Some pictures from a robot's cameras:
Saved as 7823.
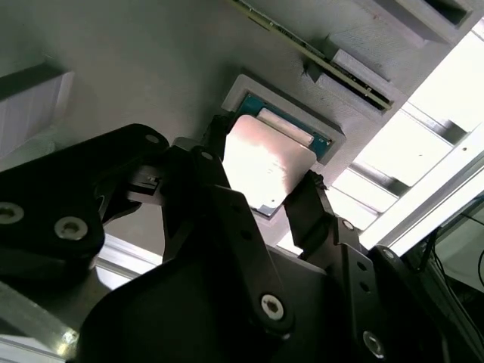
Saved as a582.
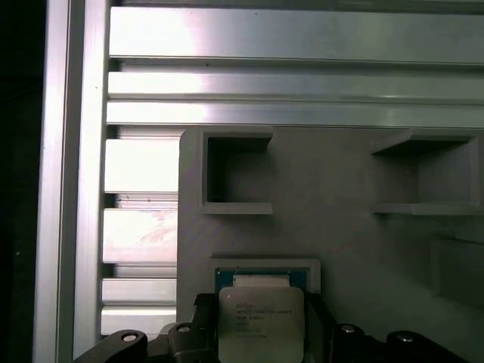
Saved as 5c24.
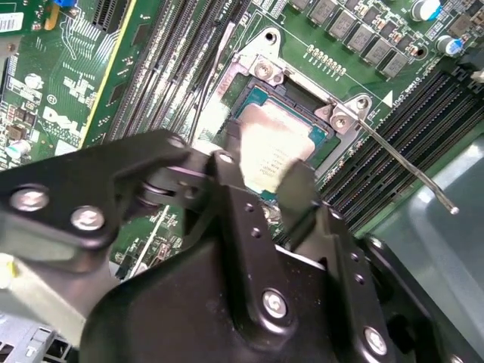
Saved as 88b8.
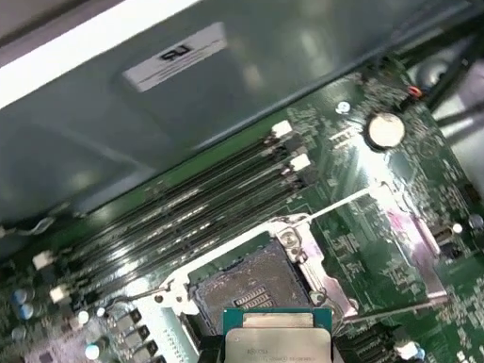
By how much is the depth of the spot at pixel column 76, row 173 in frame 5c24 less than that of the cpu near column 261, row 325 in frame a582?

2.6 inches.

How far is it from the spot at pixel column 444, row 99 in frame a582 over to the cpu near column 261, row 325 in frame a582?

Approximately 6.6 inches.

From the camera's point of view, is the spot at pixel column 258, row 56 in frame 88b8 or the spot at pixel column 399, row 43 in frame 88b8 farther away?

The spot at pixel column 399, row 43 in frame 88b8.

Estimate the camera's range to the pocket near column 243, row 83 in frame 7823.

Approximately 5.0 inches.

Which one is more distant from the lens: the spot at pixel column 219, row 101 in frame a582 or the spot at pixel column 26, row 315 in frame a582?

The spot at pixel column 26, row 315 in frame a582.

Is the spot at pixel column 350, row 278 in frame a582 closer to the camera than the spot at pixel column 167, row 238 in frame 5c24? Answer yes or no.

Yes.

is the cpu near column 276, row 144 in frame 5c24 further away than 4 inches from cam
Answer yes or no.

Yes.

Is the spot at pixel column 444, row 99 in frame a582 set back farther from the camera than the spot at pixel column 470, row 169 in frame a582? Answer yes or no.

Yes.

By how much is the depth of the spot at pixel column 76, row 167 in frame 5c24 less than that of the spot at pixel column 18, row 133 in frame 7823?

1.9 inches.

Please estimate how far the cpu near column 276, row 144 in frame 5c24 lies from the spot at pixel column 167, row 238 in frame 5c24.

Approximately 4.1 inches.

